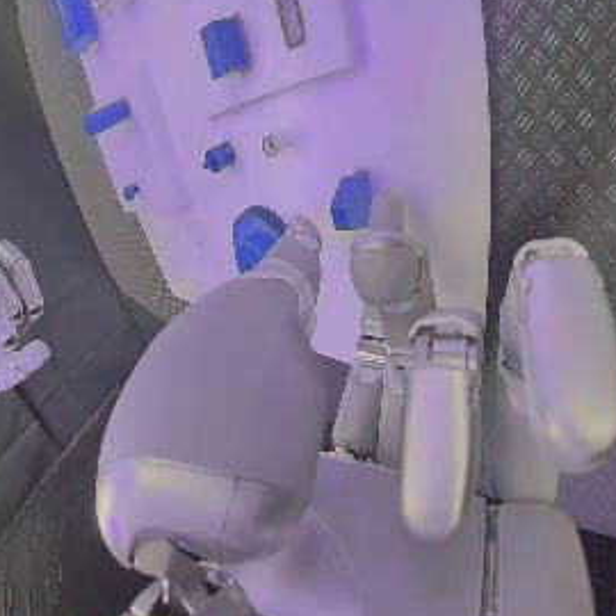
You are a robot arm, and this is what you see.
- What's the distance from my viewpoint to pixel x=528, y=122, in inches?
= 3.5
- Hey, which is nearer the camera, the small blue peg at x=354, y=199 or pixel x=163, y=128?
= small blue peg at x=354, y=199
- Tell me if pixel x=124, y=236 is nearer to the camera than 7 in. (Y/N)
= N.
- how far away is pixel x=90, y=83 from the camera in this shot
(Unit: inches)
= 10.4
